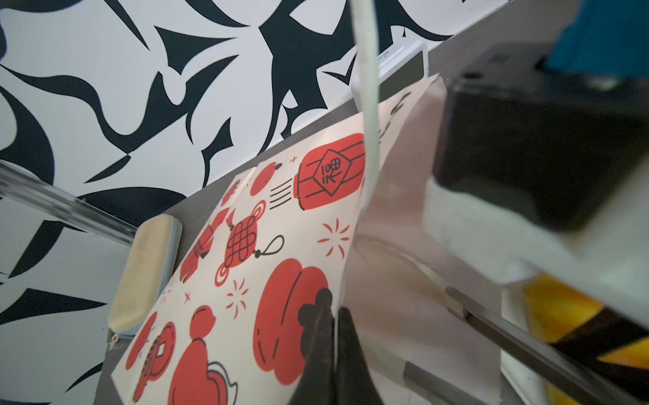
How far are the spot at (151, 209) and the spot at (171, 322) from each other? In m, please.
About 0.462 m.
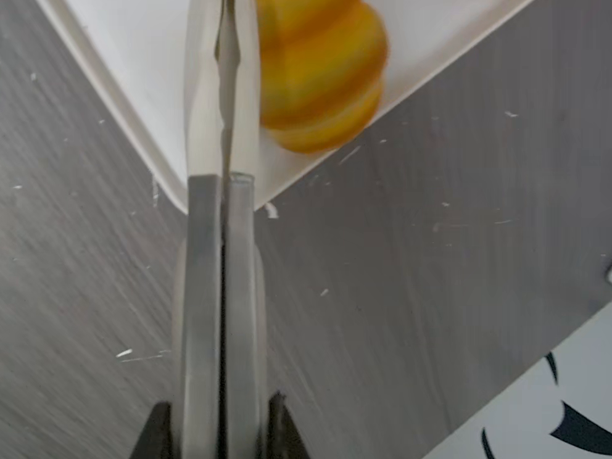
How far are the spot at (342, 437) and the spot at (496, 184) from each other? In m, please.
About 0.238 m.
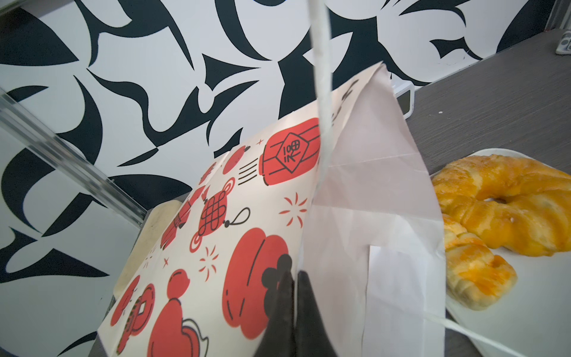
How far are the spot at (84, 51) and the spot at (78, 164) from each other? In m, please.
About 0.224 m.
